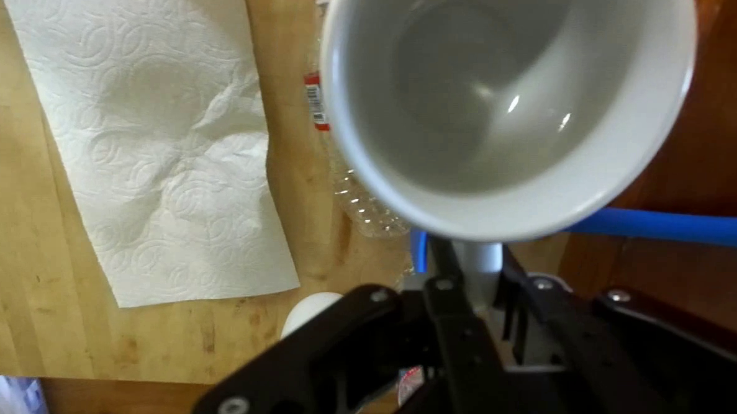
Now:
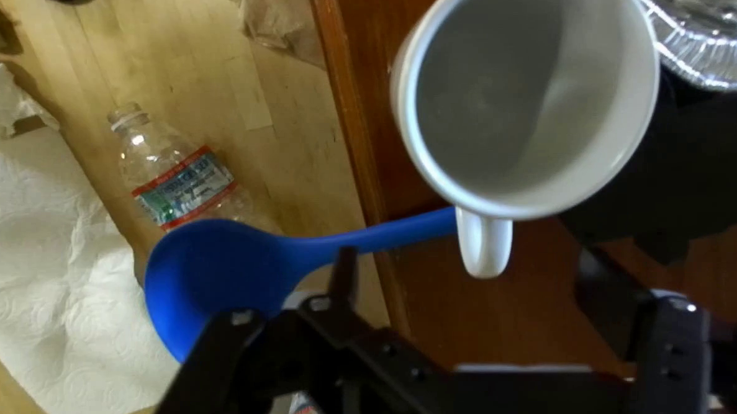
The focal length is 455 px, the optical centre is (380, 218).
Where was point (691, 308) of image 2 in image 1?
on the gripper
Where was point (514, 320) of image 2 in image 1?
hidden
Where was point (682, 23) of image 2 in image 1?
out of view
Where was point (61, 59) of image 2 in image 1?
out of view
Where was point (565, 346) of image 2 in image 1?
hidden
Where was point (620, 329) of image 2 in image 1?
on the gripper
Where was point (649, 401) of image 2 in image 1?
on the gripper
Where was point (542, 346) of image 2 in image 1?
hidden
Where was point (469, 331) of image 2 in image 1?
hidden
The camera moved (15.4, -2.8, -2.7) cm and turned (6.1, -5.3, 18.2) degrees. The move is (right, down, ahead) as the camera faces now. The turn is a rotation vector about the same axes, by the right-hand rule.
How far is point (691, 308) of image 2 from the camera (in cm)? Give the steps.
Match in image 1: it moves with the camera, so can't triangulate
Depth by eye ≈ 11.7 cm
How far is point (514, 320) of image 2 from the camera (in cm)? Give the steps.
Match in image 1: hidden, so can't triangulate
Depth by eye ≈ 28.7 cm
